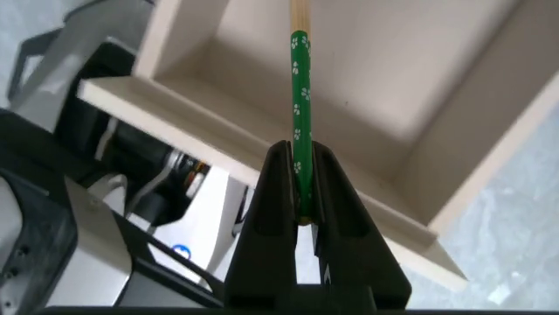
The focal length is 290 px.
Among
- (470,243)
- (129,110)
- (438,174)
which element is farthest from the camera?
(470,243)

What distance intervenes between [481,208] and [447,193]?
0.693 m

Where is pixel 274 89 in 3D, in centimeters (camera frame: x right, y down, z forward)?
(-0.5, -9.8, 42.2)

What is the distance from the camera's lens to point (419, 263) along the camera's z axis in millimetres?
279

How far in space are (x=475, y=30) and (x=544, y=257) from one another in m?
0.887

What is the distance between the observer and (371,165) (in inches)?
17.65

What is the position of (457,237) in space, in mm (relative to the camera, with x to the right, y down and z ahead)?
(560, 255, 885)

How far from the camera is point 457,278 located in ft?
0.900

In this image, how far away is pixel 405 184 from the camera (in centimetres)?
39.7

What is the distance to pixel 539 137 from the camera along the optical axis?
0.749 metres

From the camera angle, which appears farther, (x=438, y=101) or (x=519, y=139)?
(x=438, y=101)

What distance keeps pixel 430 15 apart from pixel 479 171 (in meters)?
0.219

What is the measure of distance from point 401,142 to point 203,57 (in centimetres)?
31.8

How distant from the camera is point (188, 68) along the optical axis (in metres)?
0.380

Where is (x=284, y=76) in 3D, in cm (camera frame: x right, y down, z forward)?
(0.9, -11.5, 41.4)

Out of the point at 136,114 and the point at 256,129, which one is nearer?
the point at 136,114

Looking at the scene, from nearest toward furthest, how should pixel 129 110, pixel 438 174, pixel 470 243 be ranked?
pixel 129 110 < pixel 438 174 < pixel 470 243

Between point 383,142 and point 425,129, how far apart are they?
61mm

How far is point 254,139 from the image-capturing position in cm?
30.0

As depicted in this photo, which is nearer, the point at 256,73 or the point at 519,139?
the point at 519,139

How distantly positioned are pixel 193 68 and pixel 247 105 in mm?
91

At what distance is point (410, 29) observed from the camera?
37.9cm

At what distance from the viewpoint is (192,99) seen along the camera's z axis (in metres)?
0.314
